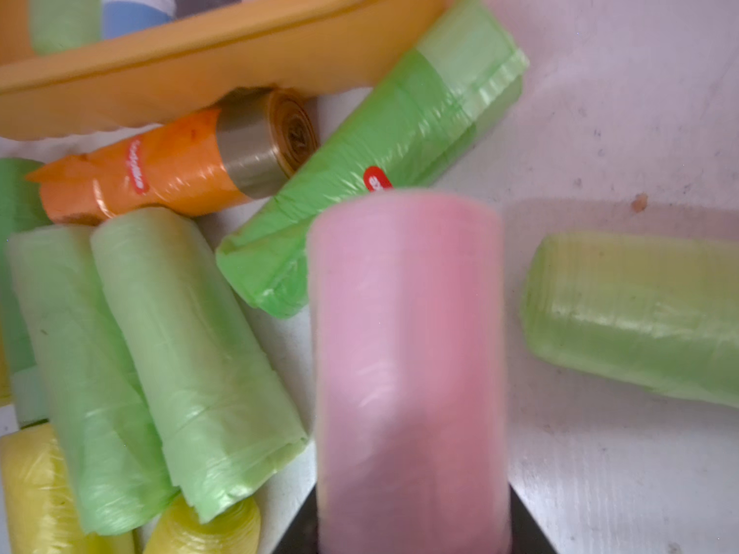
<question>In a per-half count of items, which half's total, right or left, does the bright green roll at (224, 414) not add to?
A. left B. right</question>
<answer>B.</answer>
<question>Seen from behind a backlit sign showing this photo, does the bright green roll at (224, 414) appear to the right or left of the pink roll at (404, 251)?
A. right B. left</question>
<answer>A.</answer>
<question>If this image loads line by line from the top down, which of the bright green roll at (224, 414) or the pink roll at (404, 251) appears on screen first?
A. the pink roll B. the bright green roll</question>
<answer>A.</answer>
